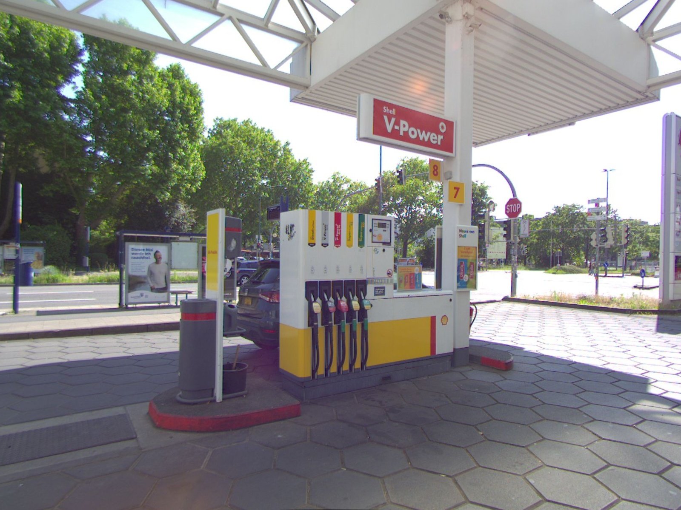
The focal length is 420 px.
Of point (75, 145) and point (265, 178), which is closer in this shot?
point (75, 145)

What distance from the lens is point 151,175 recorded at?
118 feet

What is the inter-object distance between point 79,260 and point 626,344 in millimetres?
40760

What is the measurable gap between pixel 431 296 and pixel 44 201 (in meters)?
45.8

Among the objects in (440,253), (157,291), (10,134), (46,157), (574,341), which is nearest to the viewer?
(440,253)

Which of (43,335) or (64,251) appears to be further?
(64,251)

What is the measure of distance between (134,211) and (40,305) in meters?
30.0

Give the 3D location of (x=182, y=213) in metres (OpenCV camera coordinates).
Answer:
(-15.62, -3.98, 41.29)

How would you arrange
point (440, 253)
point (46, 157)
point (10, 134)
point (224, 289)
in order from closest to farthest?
point (440, 253) < point (224, 289) < point (10, 134) < point (46, 157)

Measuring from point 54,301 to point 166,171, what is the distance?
24907mm

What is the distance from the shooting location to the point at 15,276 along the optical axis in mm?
11316

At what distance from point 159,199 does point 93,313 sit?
32302 millimetres

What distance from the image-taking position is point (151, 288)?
13.2m

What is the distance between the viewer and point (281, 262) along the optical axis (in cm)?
454

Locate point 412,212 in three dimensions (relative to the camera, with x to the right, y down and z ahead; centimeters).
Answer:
(1142, -653, 6668)

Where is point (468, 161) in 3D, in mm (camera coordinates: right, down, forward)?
(1804, -1266, 5963)

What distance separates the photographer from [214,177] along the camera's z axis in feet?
172

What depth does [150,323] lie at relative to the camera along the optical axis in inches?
342

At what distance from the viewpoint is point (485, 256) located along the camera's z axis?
242ft

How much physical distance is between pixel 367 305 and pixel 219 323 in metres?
5.78

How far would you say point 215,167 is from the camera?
5115 centimetres

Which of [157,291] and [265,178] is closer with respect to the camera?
[157,291]

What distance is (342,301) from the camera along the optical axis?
4.53m
